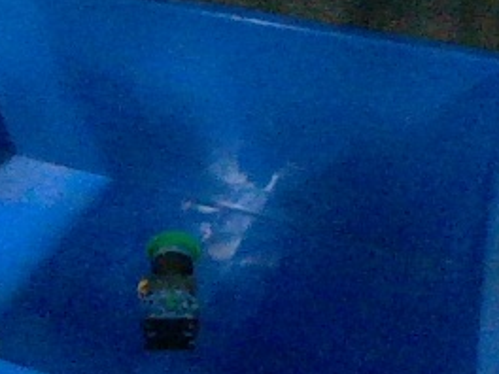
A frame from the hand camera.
A grasp on the green button requires a jaw opening of about 0.037 m.
Seen from the camera, the green button lies at a depth of 0.488 m.
